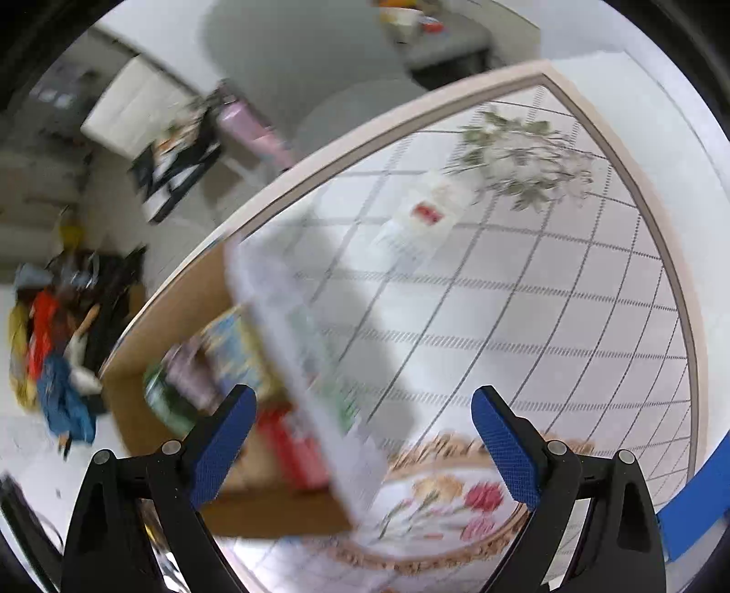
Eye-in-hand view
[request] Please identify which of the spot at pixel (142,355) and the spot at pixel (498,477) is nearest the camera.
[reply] the spot at pixel (498,477)
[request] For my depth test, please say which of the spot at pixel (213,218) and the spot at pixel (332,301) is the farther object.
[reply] the spot at pixel (213,218)
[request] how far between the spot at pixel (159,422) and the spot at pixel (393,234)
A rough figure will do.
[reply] about 0.41 m
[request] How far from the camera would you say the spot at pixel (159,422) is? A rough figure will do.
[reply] about 0.31 m
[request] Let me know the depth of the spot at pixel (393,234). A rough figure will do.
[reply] about 0.27 m
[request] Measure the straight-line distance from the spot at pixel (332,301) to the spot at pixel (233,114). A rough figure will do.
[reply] about 0.80 m
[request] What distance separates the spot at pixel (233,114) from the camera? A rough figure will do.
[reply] about 0.66 m
